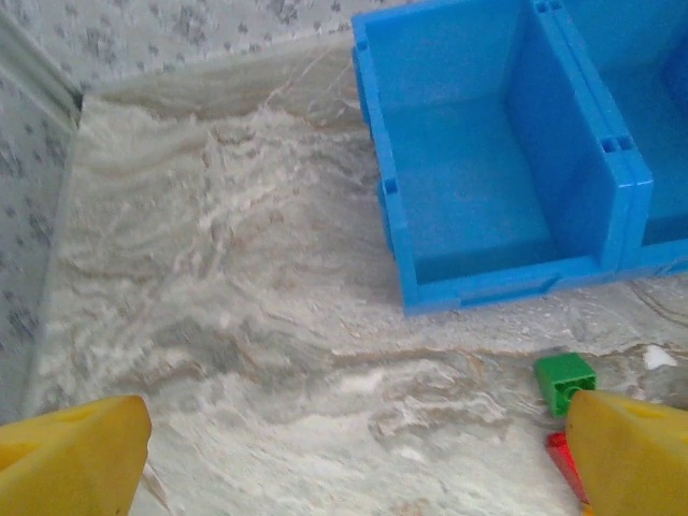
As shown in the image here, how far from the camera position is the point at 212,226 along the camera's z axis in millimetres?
421

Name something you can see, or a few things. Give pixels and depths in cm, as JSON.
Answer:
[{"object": "small green brick", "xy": [565, 382], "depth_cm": 29.3}]

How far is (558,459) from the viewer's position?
291 millimetres

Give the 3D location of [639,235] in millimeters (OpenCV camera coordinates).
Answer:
(192, -15, 277)

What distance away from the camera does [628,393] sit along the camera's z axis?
0.311m

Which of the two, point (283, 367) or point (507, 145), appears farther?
point (507, 145)

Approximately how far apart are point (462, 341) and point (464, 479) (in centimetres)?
10.2

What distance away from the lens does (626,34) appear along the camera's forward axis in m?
0.385

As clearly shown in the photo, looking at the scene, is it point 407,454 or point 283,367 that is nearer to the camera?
point 407,454

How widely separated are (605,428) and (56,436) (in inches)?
3.89

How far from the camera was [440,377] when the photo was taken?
33.5cm

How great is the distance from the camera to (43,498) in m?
0.064

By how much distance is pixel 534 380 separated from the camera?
32.4cm

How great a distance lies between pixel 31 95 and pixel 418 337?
1.776ft

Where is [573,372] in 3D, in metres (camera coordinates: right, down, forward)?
(0.159, 0.081, 0.296)

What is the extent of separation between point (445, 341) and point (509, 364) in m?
0.052

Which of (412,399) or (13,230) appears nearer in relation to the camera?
(412,399)

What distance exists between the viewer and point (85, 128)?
50.1cm
